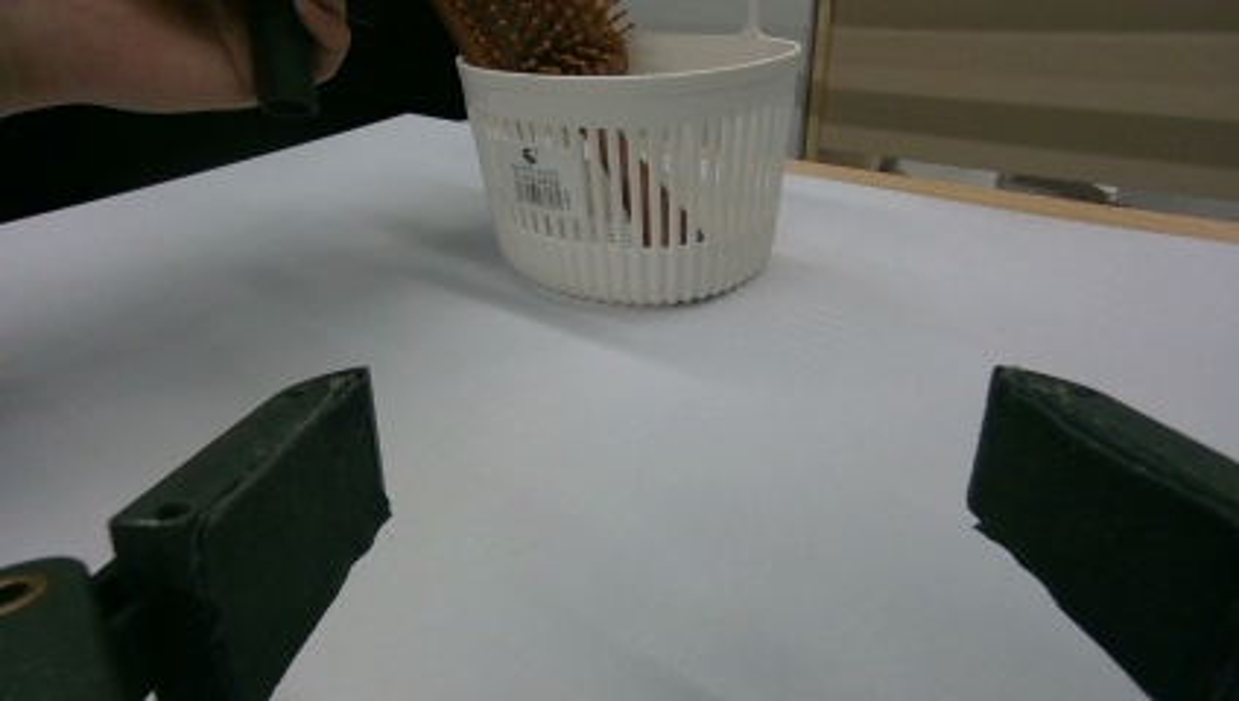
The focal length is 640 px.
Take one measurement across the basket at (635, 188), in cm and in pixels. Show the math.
Real size ≈ 14.0 cm
Edge pixels: (487, 196), (786, 138)
Size in pixels = sqrt((786 - 487)^2 + (196 - 138)^2) = 305 px
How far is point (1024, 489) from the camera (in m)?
0.082
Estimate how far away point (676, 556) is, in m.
0.177
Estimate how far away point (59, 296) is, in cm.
33.9
